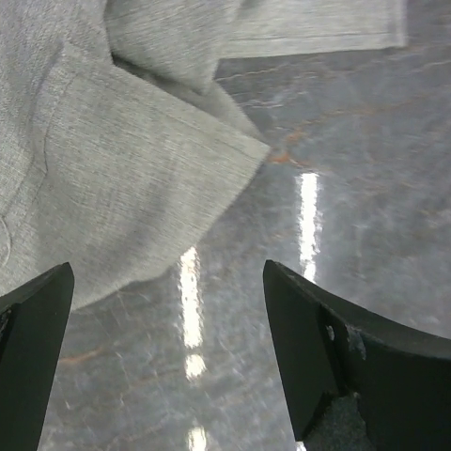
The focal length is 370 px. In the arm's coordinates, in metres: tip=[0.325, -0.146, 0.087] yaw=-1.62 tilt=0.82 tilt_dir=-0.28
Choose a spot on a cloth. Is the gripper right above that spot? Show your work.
Cloth: at (25, 155)
Spot straight below the gripper: (140, 248)
Gap right in the picture ≈ -0.063 m
Gap up in the picture ≈ 0.053 m
Picture right, in the arm's axes = (cos(yaw), sin(yaw)) = (cos(-1.62), sin(-1.62)) = (-0.049, -0.999)
Picture up, in the arm's axes = (-sin(yaw), cos(yaw)) = (0.999, -0.049)
Move = gap right * picture right + gap up * picture up = -0.063 * (-0.049, -0.999) + 0.053 * (0.999, -0.049) = (0.056, 0.060) m
Target = tip + move = (0.325, -0.146) + (0.056, 0.060) = (0.381, -0.086) m
Distance to move = sqrt(0.056^2 + 0.060^2) = 0.082 m
Lined up (within 0.02 m)? 0.082 >= 0.02, so no
